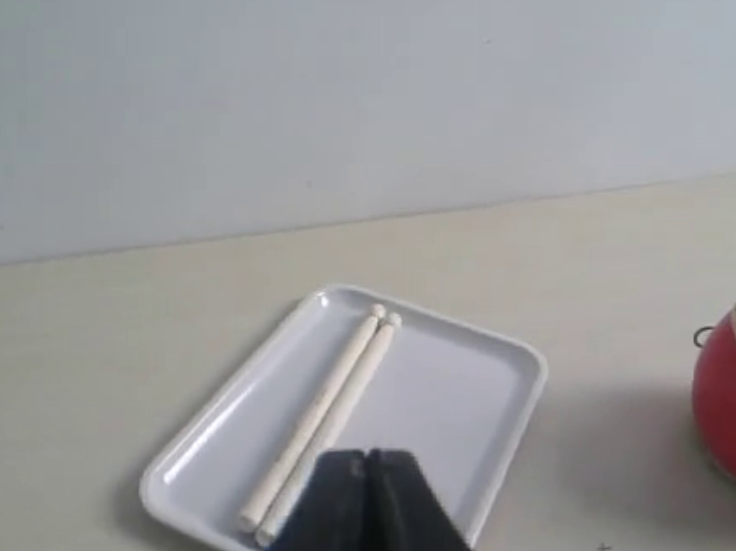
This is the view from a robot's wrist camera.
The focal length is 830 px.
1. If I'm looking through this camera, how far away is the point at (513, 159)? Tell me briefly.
The depth is 79.9cm.
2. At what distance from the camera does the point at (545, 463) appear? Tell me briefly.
Its depth is about 53.9cm.
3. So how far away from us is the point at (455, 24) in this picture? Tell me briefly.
68.8cm or so.
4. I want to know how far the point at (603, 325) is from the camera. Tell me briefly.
The point at (603, 325) sits about 66.6cm away.
